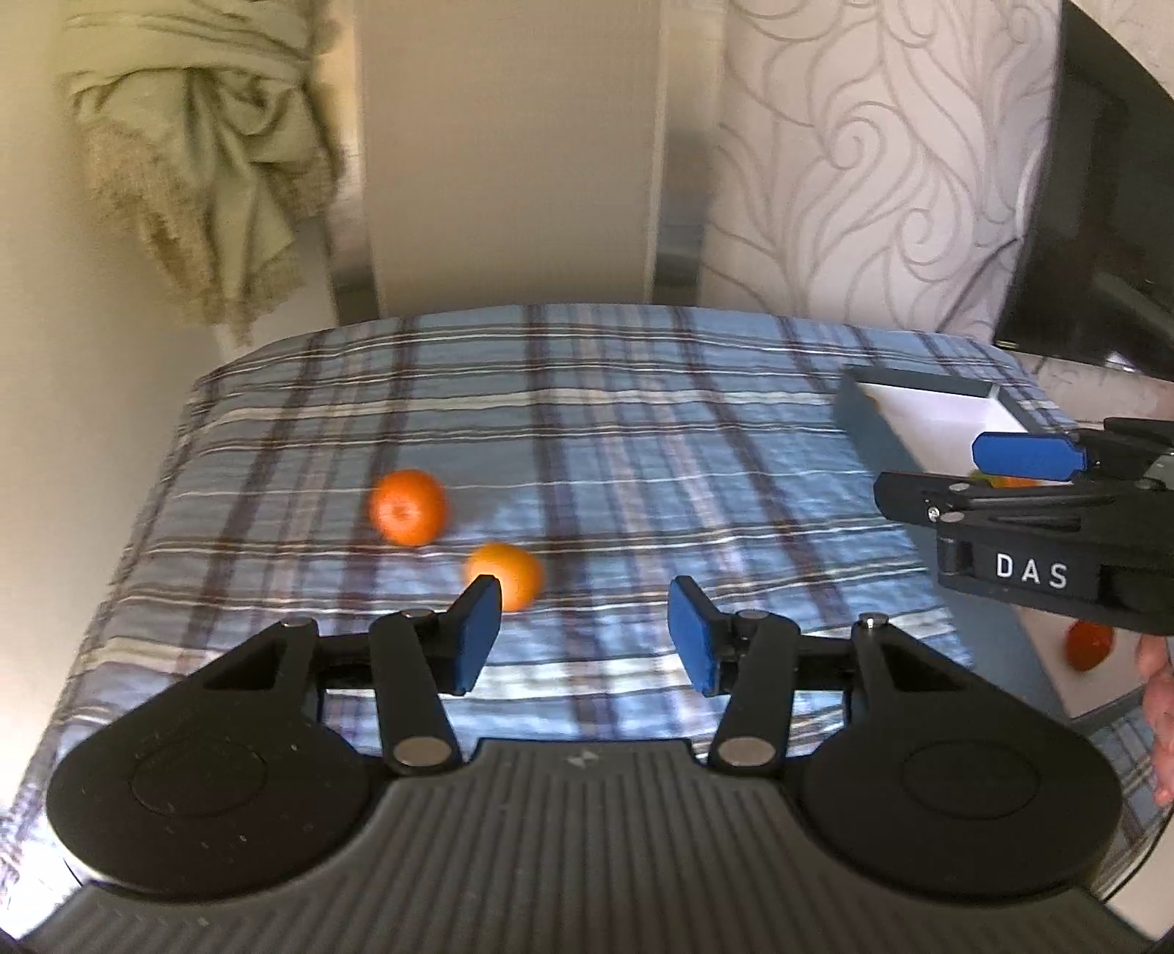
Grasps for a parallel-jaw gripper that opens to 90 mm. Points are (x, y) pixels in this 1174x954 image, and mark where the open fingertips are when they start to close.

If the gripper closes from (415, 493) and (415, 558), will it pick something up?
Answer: Yes

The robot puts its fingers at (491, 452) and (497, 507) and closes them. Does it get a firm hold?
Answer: No

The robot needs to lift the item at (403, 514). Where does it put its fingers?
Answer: [[356, 529], [475, 511]]

